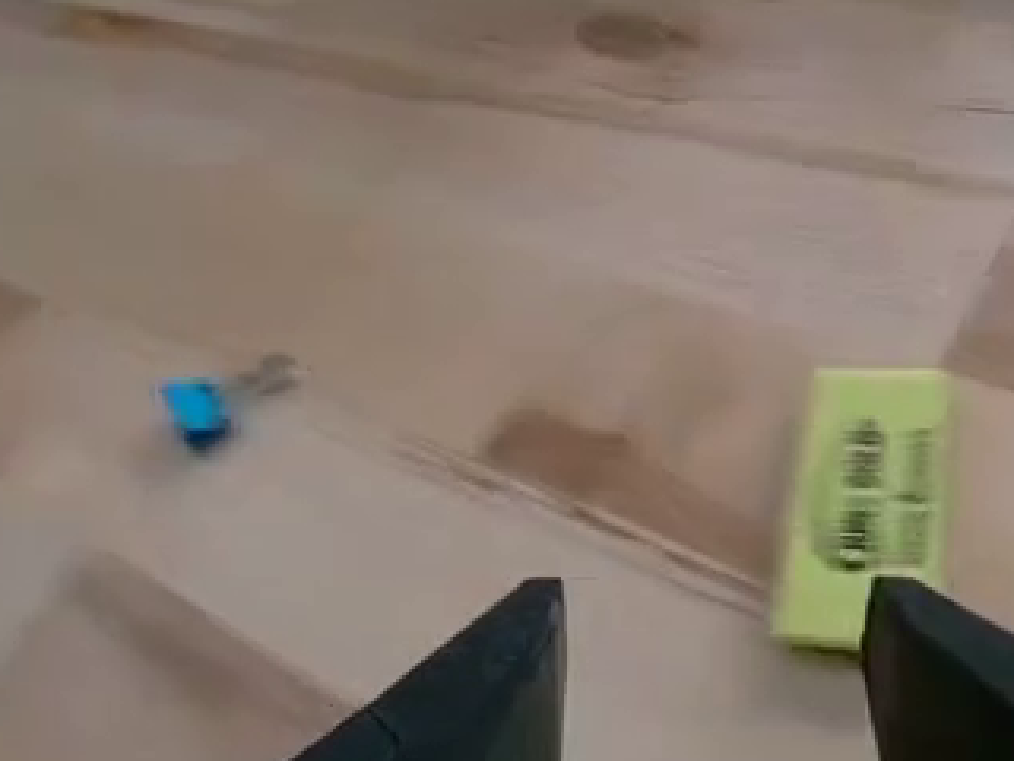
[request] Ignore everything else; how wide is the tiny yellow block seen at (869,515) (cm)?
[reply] Around 2.2 centimetres.
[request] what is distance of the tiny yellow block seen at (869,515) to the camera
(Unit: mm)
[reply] Around 149 millimetres.
